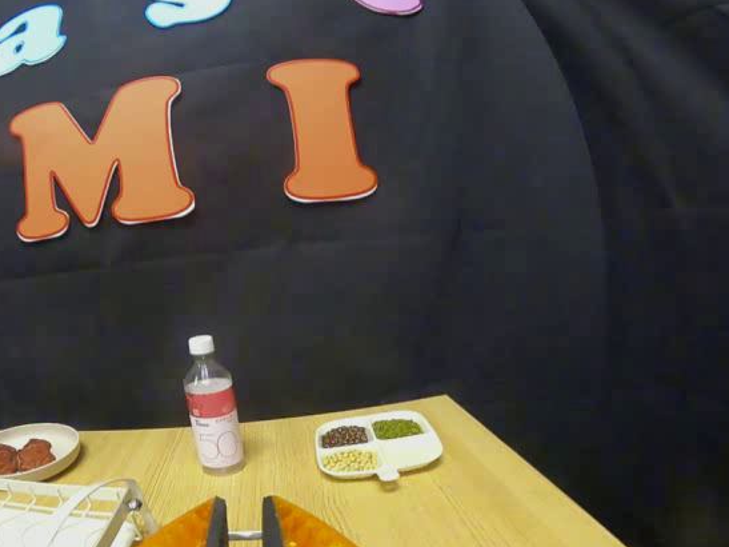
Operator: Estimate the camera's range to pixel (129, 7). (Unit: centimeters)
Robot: 59.3 centimeters
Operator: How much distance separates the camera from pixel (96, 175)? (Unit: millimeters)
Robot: 595 millimeters
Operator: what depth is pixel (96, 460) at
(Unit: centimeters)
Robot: 43.7 centimeters
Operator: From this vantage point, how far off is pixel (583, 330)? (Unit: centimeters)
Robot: 71.2 centimeters
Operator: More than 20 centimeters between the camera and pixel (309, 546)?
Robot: No
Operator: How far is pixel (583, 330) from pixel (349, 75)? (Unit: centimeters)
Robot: 62.6 centimeters
